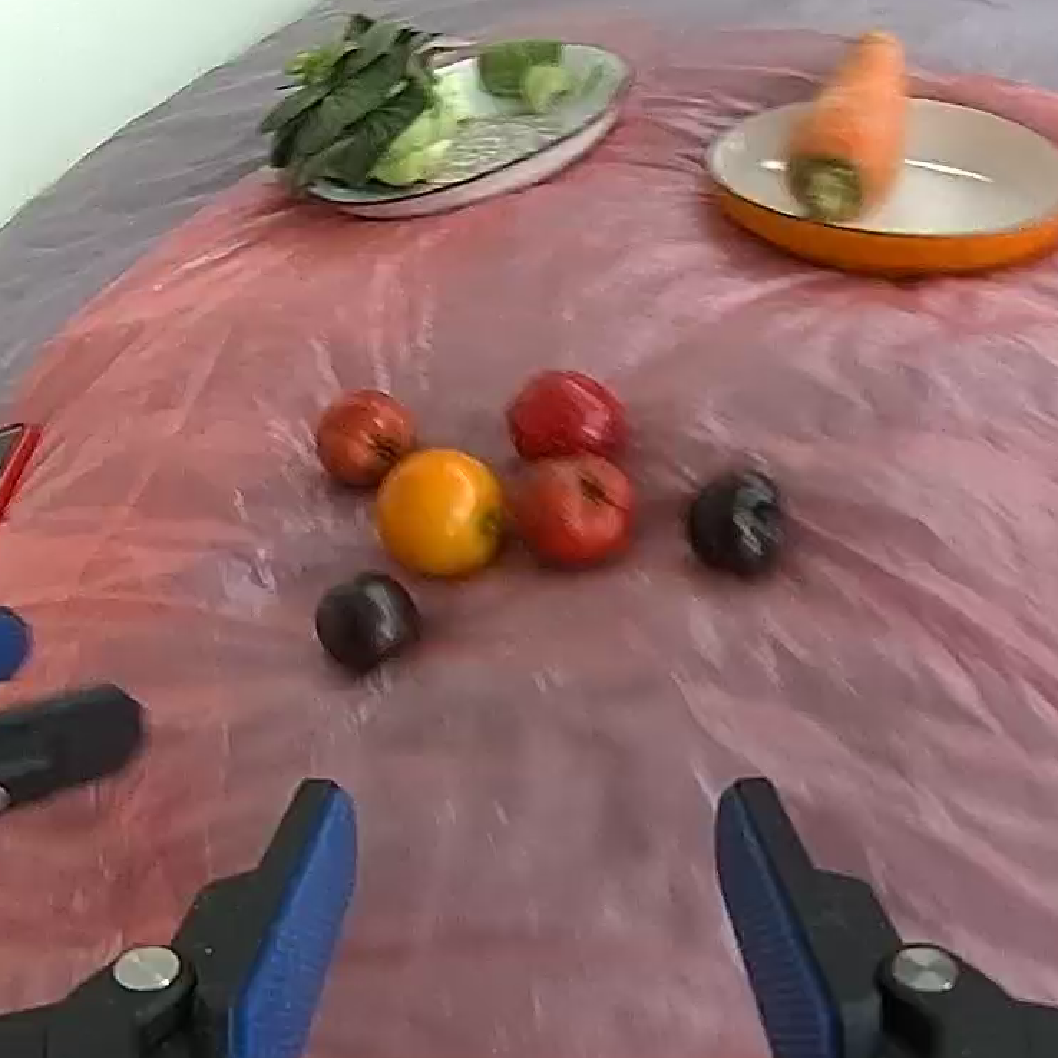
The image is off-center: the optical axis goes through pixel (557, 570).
Query: Where is the separate red apple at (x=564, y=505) located with respect to the camera? Answer as x, y, z in inches, with axes x right, y down, z forward.
Result: (0.3, -0.7, 9.4)
